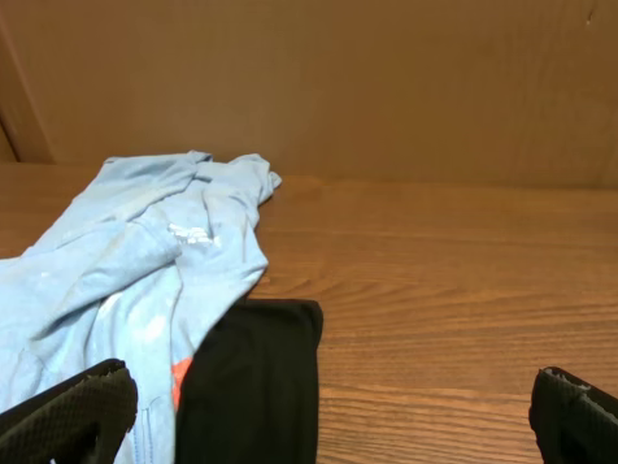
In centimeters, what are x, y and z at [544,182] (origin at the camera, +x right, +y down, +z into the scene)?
(34.3, -7.2, 59.1)

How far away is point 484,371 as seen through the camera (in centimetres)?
30.4

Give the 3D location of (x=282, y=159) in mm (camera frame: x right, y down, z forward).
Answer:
(-38, -105, 617)

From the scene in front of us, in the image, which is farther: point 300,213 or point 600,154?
point 600,154

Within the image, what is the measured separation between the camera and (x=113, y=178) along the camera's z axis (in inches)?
22.71

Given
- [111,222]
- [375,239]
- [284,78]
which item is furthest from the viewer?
[284,78]

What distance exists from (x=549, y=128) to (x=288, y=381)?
48.8 cm

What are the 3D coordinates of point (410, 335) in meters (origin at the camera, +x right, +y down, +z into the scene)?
(0.083, 0.084, 0.337)

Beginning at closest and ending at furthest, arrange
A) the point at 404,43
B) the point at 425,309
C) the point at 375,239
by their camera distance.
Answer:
the point at 425,309 → the point at 375,239 → the point at 404,43

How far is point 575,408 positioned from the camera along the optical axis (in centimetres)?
7.6

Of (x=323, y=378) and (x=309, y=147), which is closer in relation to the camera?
(x=323, y=378)

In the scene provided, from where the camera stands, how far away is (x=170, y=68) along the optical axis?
1.834 feet

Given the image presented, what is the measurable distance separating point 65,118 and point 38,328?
43.4cm

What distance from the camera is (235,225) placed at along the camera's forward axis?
1.454 feet

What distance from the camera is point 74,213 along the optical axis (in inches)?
19.41

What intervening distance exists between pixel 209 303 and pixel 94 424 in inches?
10.31

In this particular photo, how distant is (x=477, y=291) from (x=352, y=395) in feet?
0.55

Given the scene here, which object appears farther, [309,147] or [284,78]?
[309,147]

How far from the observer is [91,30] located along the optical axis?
54.4 cm

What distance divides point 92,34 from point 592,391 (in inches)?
25.13

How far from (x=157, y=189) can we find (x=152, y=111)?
136 millimetres

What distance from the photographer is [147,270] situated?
34.7cm

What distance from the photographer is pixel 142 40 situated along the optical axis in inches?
21.38
